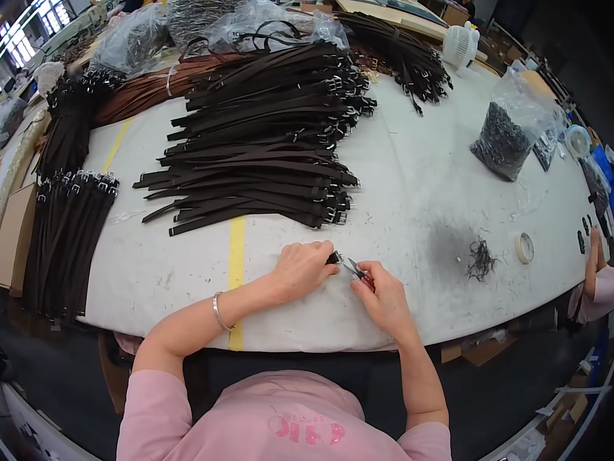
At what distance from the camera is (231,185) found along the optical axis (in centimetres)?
39.2

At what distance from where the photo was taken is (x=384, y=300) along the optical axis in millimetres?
304

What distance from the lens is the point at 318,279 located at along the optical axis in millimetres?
332

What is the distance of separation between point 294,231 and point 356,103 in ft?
1.041

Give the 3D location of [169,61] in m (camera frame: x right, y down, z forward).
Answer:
(-0.432, -0.560, 0.520)

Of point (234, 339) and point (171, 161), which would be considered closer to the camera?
point (234, 339)

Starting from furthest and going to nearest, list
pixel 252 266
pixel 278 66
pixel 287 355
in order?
1. pixel 287 355
2. pixel 278 66
3. pixel 252 266

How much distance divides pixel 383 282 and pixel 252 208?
245mm

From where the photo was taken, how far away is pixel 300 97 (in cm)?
40.8

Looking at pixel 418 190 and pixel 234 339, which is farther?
pixel 418 190

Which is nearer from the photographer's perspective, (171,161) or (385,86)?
(171,161)

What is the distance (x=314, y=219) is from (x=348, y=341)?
8.12 inches

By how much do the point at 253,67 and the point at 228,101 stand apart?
95 millimetres

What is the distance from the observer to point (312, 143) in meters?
0.425

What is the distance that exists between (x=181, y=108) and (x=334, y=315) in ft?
1.853

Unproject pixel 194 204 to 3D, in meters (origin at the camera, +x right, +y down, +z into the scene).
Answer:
(-0.202, -0.048, 0.390)

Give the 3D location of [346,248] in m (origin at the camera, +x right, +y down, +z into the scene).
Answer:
(0.068, 0.030, 0.396)

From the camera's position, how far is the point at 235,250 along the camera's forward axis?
0.377 metres

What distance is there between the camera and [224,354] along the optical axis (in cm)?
47.3

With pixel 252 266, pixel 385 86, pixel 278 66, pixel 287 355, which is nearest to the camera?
pixel 252 266

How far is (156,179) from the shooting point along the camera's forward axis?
1.310ft

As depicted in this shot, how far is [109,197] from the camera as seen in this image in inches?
14.67

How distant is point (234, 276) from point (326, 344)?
18.2 centimetres
